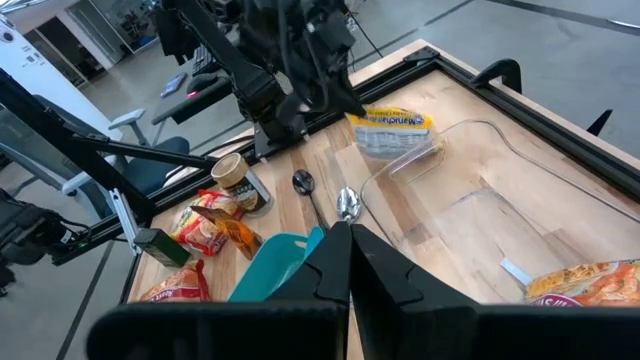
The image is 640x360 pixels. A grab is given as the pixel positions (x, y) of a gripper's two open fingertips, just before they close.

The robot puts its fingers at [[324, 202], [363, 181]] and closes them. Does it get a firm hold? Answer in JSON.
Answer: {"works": false, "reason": "misses"}

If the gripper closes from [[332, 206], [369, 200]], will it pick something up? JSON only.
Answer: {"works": true}

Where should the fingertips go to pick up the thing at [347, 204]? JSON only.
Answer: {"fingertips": [[333, 208], [367, 203]]}

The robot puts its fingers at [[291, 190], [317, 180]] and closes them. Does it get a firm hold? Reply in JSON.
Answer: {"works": true}

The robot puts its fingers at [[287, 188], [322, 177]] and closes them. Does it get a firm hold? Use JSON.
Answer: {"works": true}

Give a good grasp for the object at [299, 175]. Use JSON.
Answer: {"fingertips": [[290, 189], [318, 179]]}

